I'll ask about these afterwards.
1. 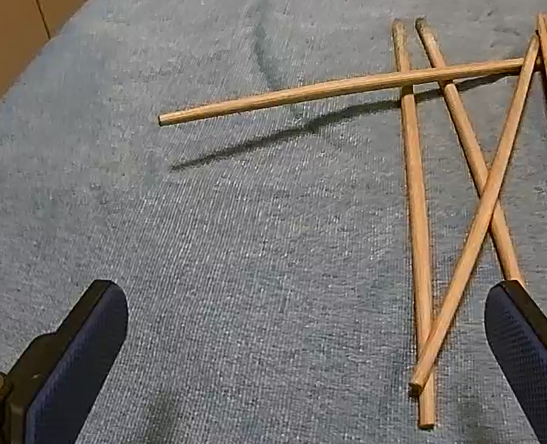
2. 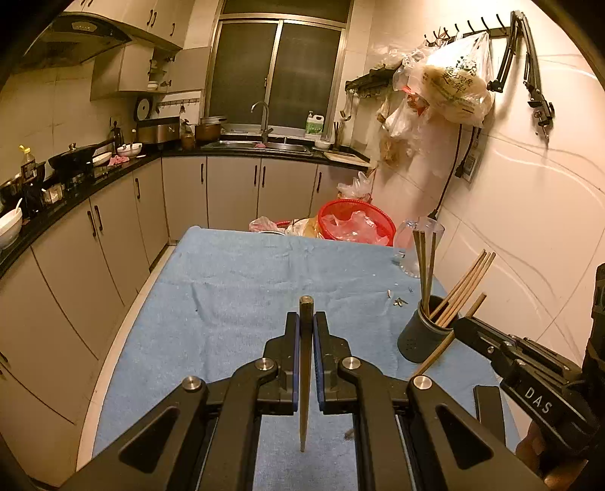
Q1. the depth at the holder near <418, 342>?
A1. ~33.4 cm

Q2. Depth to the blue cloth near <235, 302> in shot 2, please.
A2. ~41.4 cm

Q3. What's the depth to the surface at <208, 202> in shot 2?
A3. ~152.6 cm

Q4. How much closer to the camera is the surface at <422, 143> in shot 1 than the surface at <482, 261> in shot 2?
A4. 9.4 cm

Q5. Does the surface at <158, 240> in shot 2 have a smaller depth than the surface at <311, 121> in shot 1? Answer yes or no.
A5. no

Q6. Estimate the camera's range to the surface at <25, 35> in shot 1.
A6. ~99.7 cm

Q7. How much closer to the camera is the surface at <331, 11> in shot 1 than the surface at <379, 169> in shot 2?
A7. 97.1 cm

